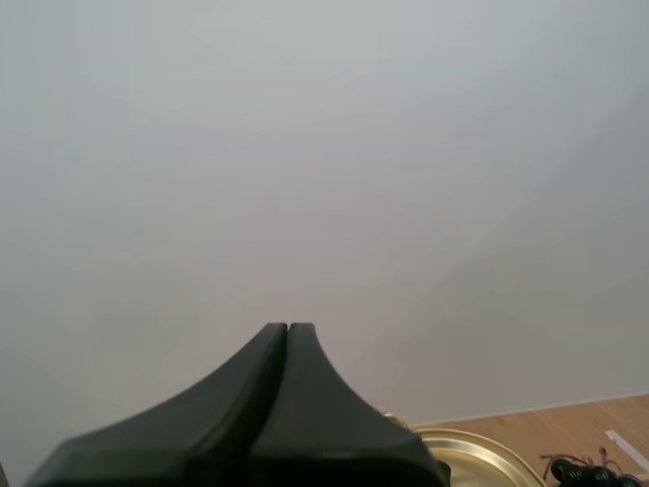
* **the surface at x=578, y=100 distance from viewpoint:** 458 mm.
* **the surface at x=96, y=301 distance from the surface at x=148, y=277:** 76 mm.
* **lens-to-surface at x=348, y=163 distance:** 467 mm.
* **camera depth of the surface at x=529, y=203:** 478 mm.
